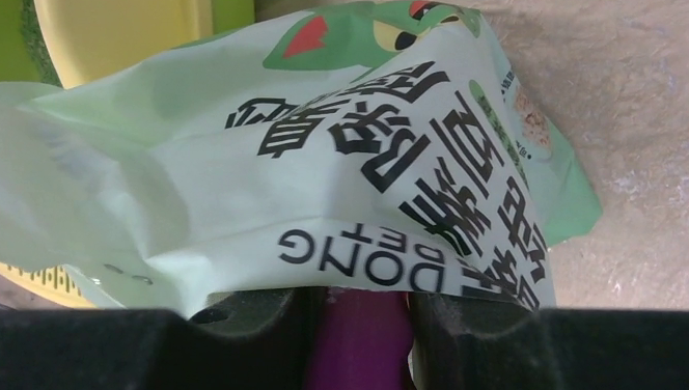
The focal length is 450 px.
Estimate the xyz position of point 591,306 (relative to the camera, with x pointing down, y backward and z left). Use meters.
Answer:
(0.073, -0.285, -0.161)

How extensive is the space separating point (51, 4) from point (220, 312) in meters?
0.19

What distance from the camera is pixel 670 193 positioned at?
0.816 feet

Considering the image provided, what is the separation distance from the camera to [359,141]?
111 mm

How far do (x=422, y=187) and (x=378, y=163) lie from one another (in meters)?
0.01

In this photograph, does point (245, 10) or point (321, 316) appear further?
point (245, 10)

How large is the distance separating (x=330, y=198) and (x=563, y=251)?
9.17 inches

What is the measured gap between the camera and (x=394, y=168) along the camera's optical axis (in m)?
0.11

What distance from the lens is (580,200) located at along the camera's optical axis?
0.836 ft

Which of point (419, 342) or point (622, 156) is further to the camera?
point (622, 156)

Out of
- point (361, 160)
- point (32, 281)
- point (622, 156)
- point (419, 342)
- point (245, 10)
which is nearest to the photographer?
point (419, 342)

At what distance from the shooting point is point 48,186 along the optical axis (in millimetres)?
124

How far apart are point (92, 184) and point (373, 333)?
8.4cm

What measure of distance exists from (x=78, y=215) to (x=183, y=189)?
2.9cm

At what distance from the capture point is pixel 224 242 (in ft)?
0.34

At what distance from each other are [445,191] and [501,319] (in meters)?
0.05

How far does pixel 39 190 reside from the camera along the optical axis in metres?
0.12

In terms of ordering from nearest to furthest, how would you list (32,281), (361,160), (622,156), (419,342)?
(419,342) → (361,160) → (622,156) → (32,281)

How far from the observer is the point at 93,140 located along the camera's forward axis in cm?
13.3

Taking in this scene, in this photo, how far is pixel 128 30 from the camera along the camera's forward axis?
0.22 meters

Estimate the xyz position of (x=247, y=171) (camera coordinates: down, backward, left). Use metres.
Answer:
(-0.006, -0.113, 0.024)

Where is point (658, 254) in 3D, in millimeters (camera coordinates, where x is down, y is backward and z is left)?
(36, -260, -190)

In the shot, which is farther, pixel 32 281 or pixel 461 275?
pixel 32 281
